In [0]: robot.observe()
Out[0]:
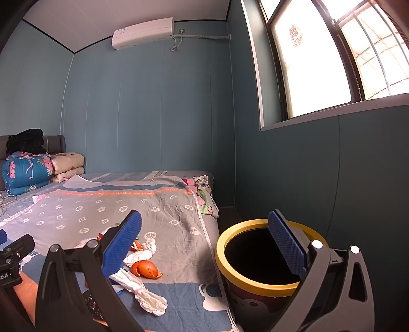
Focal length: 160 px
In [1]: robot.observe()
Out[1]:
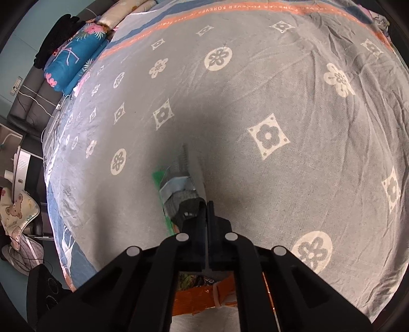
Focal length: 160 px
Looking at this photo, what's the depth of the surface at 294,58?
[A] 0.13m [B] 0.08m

[A] 0.13m

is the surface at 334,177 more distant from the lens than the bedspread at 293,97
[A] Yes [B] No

[B] No

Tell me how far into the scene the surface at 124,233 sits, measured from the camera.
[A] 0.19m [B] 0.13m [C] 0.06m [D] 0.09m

[A] 0.19m

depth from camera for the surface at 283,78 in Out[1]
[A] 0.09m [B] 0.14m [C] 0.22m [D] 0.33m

[B] 0.14m

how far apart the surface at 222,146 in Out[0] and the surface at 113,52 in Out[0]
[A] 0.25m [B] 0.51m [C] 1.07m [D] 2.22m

[D] 2.22m

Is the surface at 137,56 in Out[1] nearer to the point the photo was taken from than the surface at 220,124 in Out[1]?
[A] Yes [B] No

[B] No

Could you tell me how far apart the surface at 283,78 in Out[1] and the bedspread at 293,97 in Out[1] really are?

0.03m

